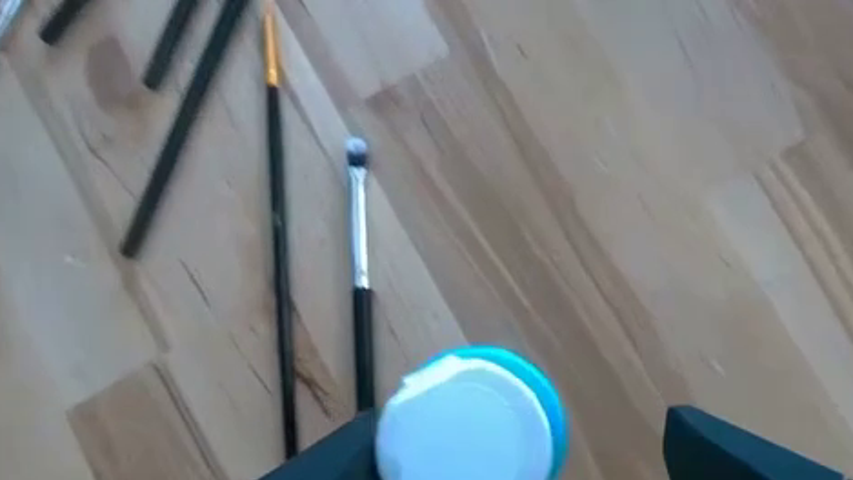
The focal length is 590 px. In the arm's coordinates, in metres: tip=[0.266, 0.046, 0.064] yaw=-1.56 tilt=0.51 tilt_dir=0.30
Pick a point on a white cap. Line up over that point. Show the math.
White cap: at (471, 442)
Going straight down, the gripper lands at: (539, 426)
Offset right in the image: about -0.009 m
Offset up in the image: about -0.002 m
Image right, in the arm's axes = (cos(yaw), sin(yaw)) = (cos(-1.56), sin(-1.56)) = (0.011, -1.000)
Image up, in the arm's axes = (-sin(yaw), cos(yaw)) = (1.000, 0.011)
Move = offset right * image right + offset up * image up = -0.009 * (0.011, -1.000) + (-0.002) * (1.000, 0.011) = (-0.002, 0.009) m
New position = tip + move = (0.266, 0.046) + (-0.002, 0.009) = (0.264, 0.055) m
Length of the move = sqrt((-0.002)^2 + 0.009^2) = 0.009 m
Lined up before the move (within 0.02 m)? 0.009 < 0.02, so yes
